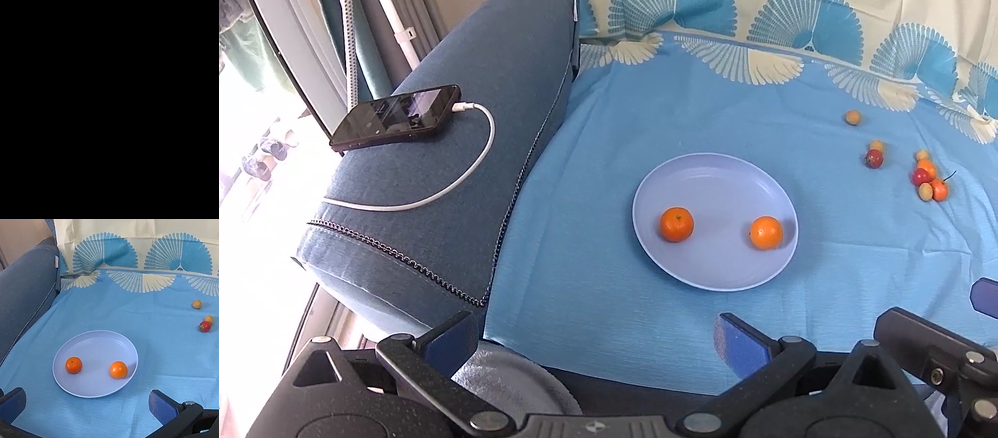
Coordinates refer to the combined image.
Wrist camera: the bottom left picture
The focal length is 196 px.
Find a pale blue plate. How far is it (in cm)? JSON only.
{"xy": [98, 339], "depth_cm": 50.5}
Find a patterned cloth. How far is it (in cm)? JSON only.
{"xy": [168, 222], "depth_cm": 55.6}
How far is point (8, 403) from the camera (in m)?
0.101
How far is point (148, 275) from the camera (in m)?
0.671
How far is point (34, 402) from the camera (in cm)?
41.4
